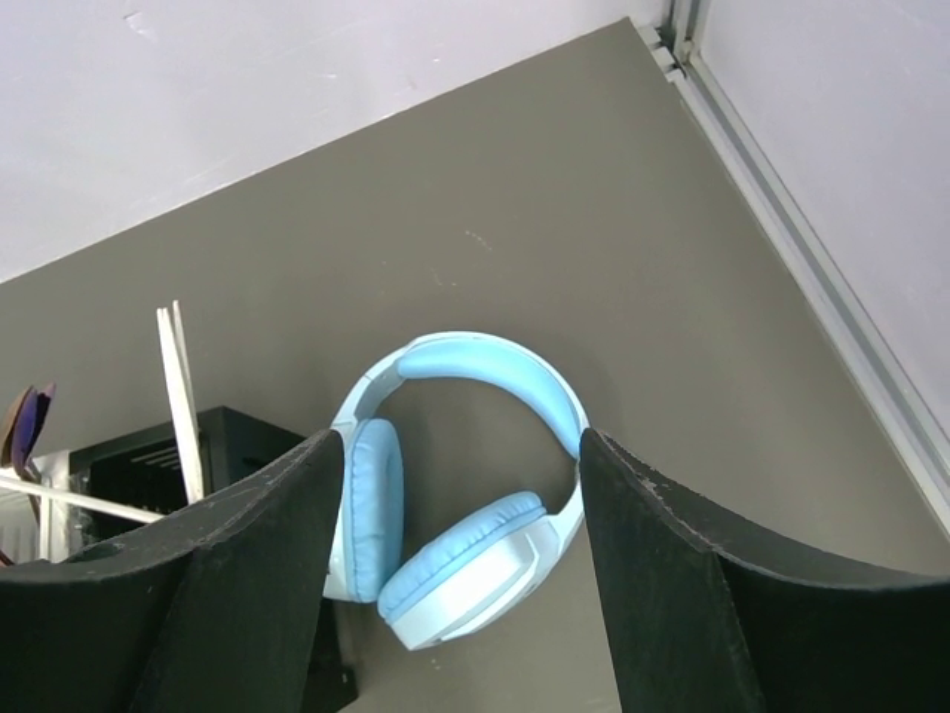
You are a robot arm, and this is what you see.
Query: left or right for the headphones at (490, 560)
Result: right
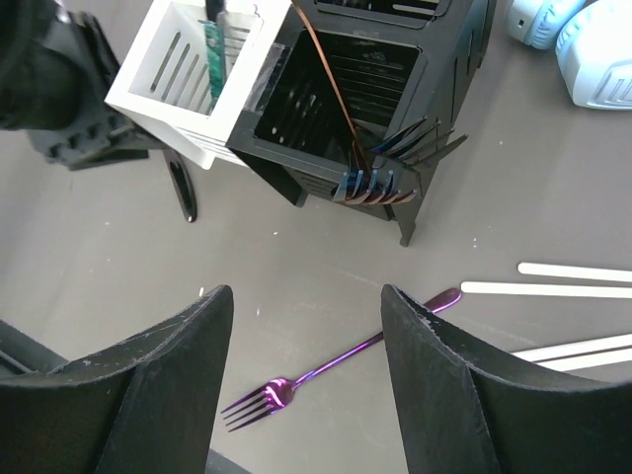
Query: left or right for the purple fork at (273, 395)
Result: left
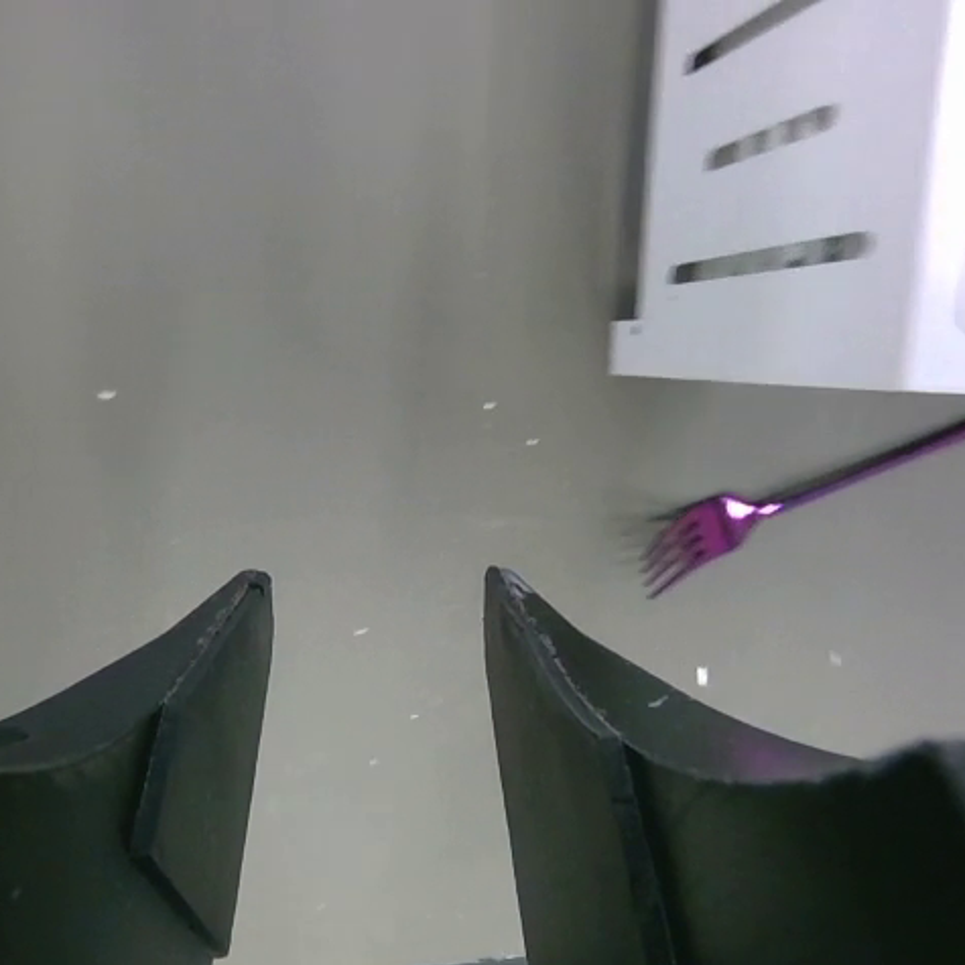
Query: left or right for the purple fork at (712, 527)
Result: right
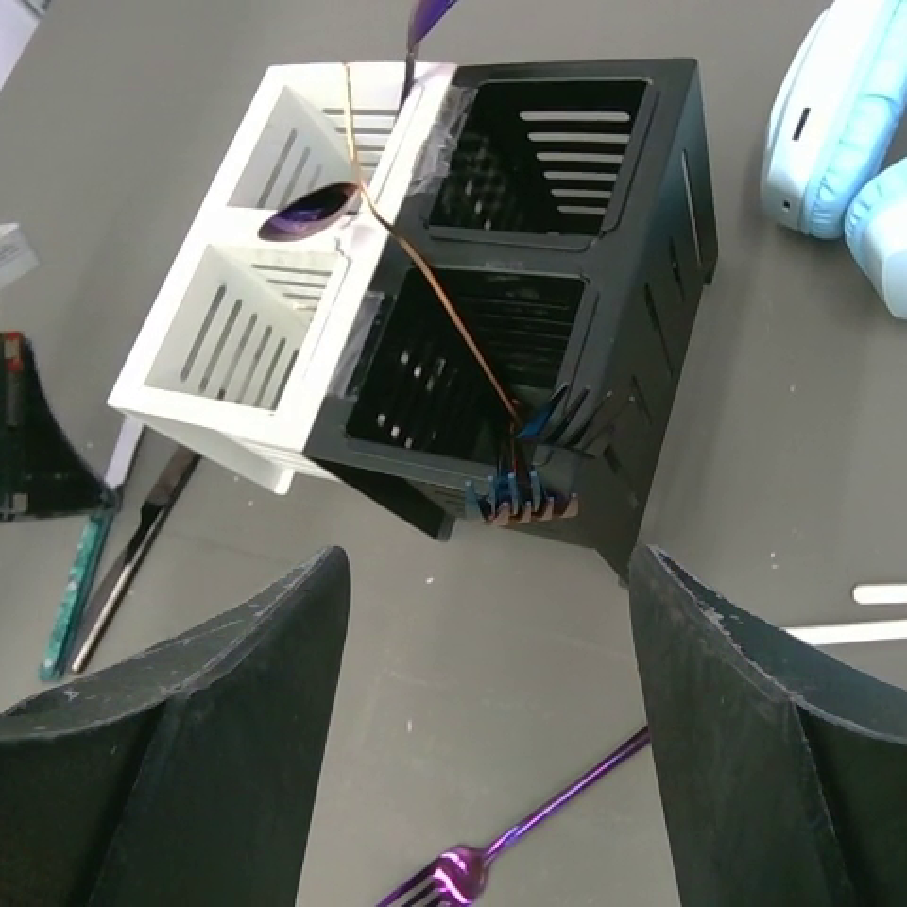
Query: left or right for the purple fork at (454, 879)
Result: left
